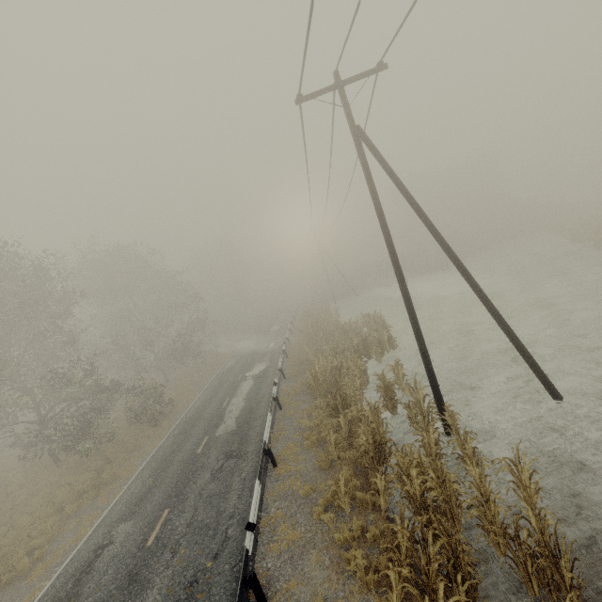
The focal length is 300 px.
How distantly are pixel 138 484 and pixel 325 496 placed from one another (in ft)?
33.2

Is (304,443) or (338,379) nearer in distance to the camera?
(304,443)

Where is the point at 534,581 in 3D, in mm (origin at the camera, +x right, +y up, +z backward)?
(4301, -5167, -5539)

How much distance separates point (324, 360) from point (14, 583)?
15238 millimetres

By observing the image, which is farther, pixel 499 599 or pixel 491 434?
pixel 491 434

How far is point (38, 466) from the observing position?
2164 centimetres

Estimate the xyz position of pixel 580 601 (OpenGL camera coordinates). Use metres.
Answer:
(4.51, -4.84, -4.85)

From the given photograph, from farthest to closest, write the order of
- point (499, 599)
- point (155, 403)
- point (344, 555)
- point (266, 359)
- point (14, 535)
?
point (266, 359), point (155, 403), point (14, 535), point (344, 555), point (499, 599)

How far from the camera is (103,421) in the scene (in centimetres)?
1914

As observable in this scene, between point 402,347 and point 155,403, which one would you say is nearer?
point 402,347

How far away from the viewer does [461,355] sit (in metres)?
16.5

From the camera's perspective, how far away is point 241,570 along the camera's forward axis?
699cm

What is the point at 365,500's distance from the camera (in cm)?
872

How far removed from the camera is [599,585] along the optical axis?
547 centimetres

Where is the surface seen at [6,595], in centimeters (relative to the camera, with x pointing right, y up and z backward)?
(-1021, -1021, -1042)

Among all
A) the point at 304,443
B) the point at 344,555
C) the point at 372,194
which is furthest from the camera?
the point at 304,443

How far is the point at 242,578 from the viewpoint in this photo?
6.77 meters

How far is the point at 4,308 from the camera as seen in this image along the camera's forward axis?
735 inches

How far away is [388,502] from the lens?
878 cm

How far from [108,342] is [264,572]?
31.8 meters

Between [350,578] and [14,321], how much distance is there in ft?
74.9
